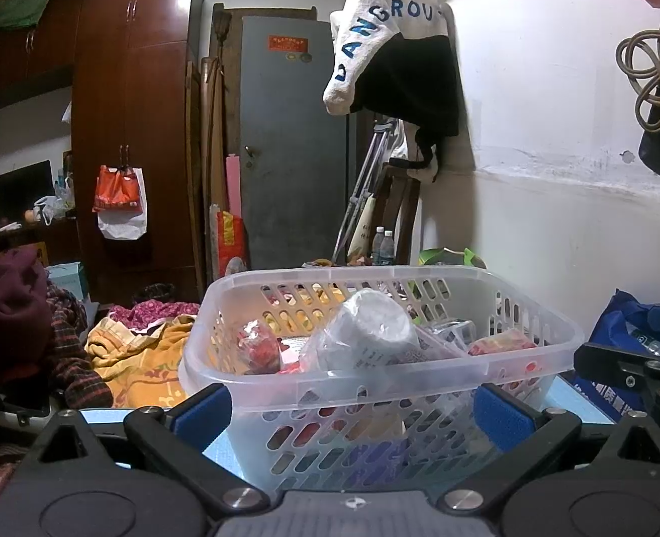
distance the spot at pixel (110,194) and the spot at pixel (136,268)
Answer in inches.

20 inches

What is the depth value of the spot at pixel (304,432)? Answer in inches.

8 inches

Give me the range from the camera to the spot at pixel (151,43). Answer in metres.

1.80 metres

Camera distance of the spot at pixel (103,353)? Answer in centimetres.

95 centimetres

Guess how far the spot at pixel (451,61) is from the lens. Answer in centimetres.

116 centimetres

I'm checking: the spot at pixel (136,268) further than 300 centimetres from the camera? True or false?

false

